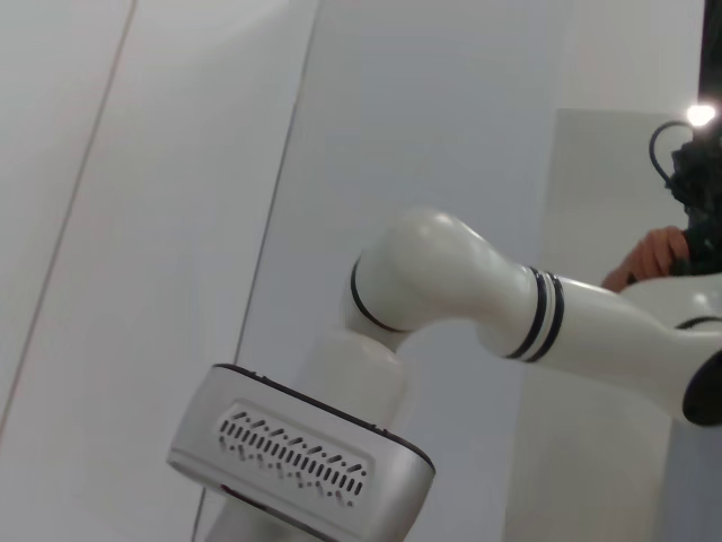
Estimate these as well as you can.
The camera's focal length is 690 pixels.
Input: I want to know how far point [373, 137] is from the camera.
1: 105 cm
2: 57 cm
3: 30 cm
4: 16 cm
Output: 1
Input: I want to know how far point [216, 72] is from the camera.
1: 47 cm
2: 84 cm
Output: 2
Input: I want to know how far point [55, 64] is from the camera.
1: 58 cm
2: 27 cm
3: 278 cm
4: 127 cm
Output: 1
